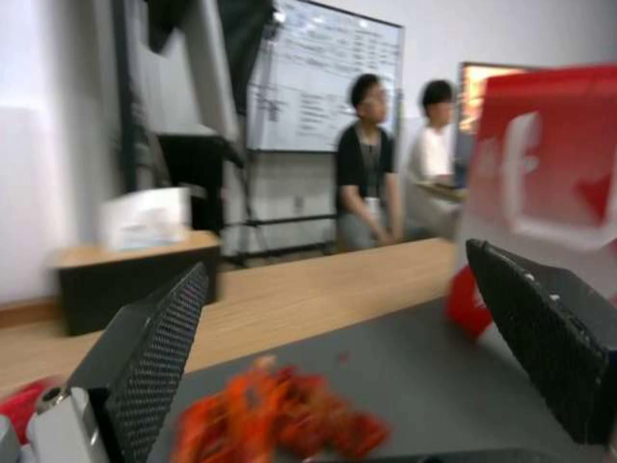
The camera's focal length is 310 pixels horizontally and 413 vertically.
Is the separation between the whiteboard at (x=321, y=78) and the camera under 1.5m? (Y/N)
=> N
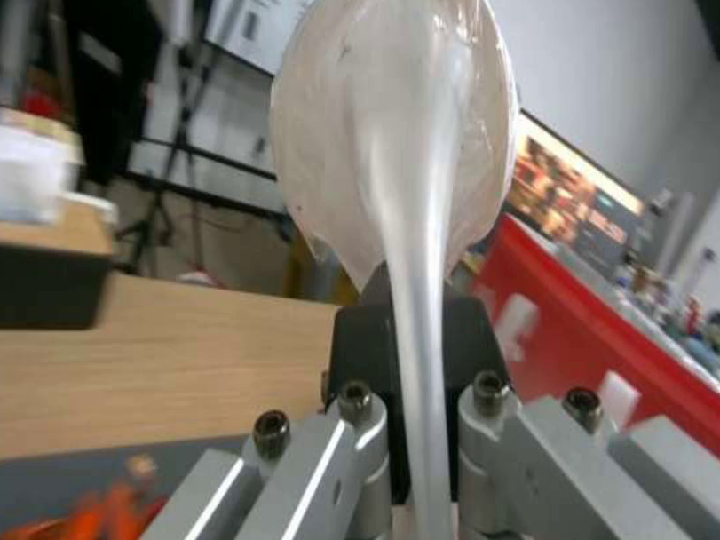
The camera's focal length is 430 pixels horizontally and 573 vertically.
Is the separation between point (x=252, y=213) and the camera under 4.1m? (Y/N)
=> Y
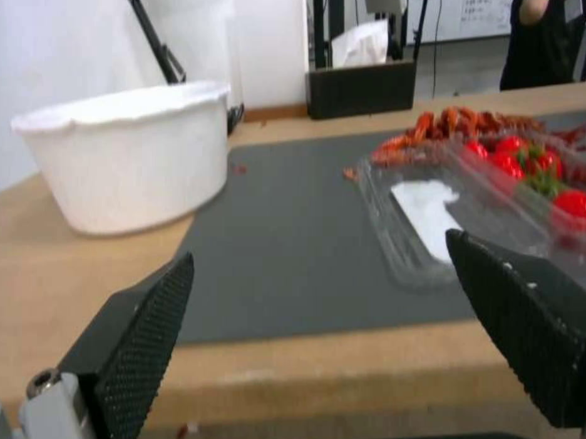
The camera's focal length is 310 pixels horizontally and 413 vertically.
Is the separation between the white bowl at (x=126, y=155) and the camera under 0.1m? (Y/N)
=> N
